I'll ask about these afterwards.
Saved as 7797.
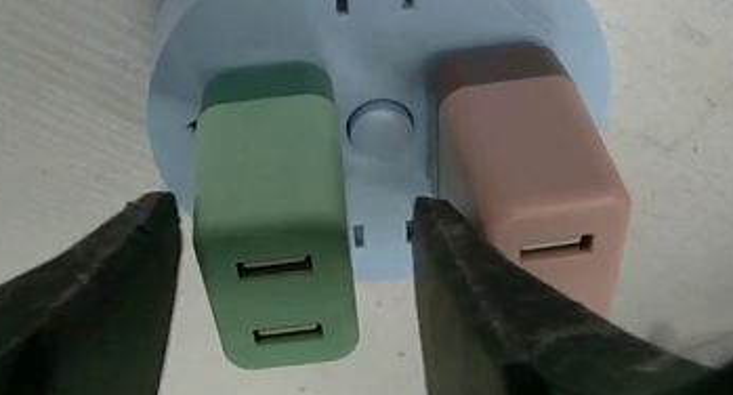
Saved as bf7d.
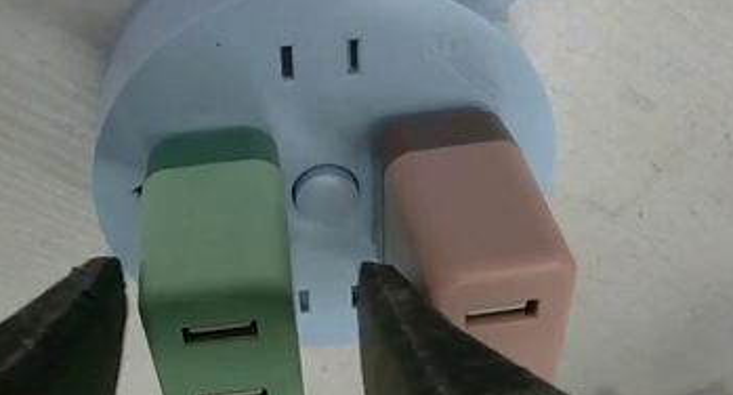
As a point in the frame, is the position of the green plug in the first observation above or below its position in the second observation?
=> above
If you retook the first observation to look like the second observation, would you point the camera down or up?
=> up
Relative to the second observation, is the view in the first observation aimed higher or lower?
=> lower
